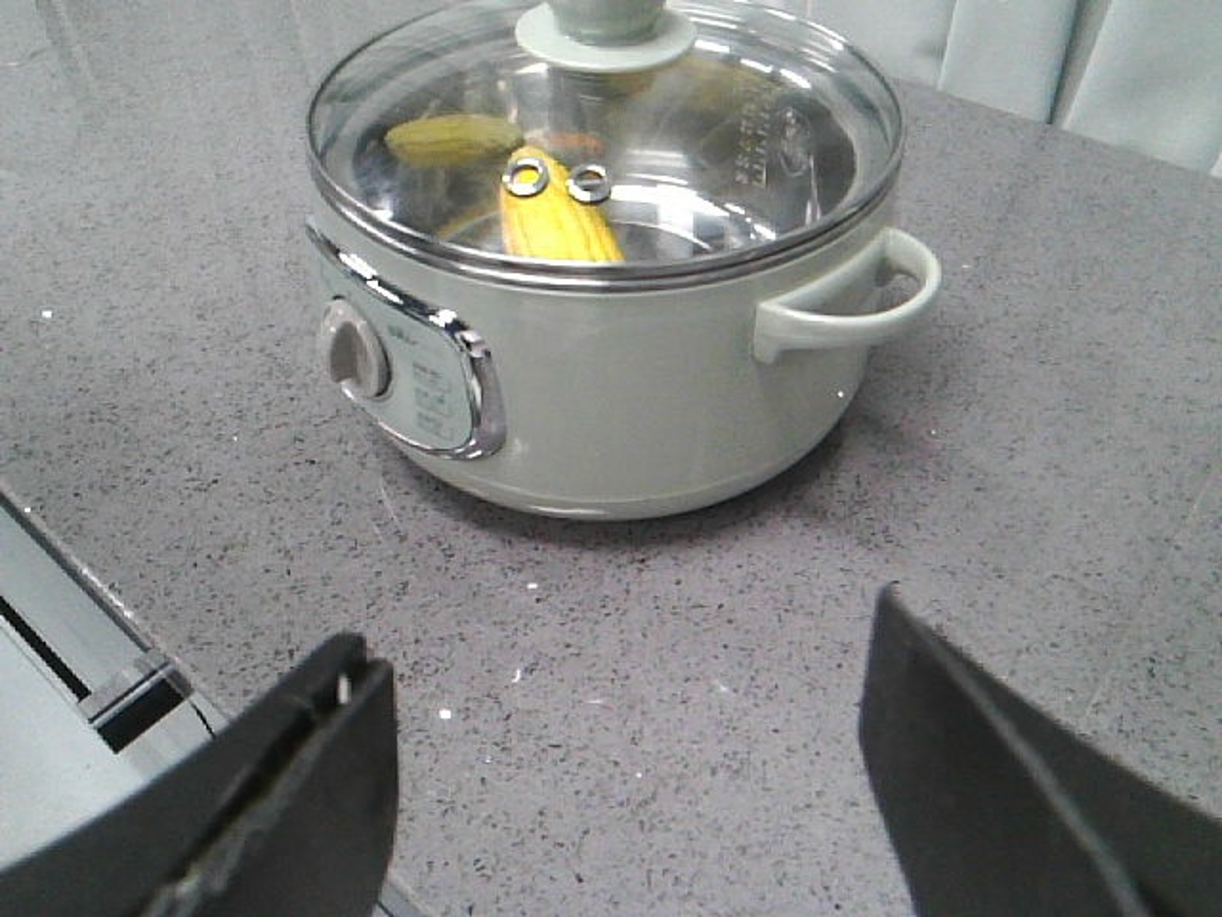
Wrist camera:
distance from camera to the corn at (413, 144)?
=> about 0.414 m
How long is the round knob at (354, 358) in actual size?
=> about 0.039 m
